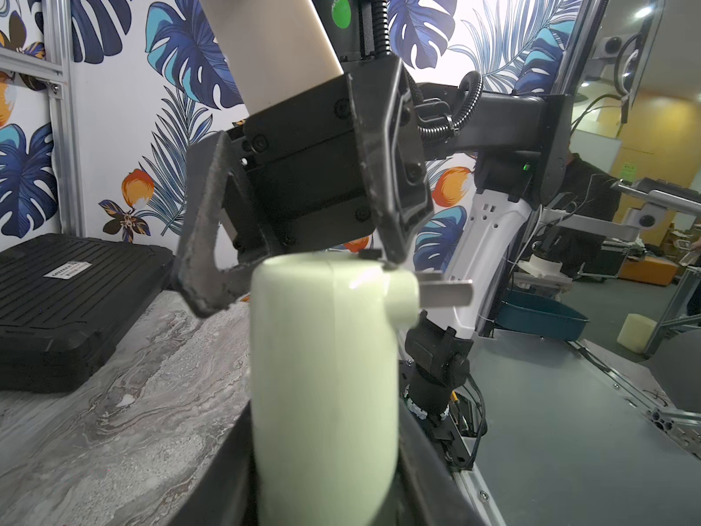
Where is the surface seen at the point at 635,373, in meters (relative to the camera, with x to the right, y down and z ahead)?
(0.865, 0.312, 0.985)

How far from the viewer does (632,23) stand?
0.54 m

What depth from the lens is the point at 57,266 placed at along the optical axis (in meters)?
0.48

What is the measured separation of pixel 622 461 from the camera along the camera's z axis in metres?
0.50

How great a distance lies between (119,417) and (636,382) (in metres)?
1.00

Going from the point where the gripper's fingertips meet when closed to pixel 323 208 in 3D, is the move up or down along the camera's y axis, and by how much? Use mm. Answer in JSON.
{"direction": "up", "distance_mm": 73}

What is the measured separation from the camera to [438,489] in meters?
0.07

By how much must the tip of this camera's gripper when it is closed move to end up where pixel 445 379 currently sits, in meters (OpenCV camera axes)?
(0.144, 0.111, 0.351)

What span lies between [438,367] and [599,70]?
0.60 meters

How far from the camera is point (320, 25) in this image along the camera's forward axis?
127 millimetres

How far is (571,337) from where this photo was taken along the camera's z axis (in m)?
0.80

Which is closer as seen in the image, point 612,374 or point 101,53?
point 101,53

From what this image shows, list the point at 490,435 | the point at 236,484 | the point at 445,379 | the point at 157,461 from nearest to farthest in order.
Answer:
the point at 236,484 → the point at 157,461 → the point at 445,379 → the point at 490,435

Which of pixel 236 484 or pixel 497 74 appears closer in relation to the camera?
pixel 236 484

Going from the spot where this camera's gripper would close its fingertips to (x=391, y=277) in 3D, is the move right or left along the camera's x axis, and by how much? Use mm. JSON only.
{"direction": "right", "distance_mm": 17}

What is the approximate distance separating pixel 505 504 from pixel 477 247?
30.2 centimetres

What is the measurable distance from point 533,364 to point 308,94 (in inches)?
29.82

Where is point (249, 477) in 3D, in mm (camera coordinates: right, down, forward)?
(-25, 49, 73)

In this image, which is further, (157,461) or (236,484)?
(157,461)

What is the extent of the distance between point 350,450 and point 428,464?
1.9 centimetres

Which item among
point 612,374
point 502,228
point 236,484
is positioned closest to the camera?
point 236,484

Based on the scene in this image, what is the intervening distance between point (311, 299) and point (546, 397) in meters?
0.69

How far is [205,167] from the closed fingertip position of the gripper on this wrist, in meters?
0.10

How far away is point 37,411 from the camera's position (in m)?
0.34

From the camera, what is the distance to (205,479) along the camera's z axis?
0.07m

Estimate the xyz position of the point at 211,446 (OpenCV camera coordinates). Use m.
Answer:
(-0.173, 0.212, 0.363)

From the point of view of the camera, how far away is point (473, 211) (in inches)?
17.24
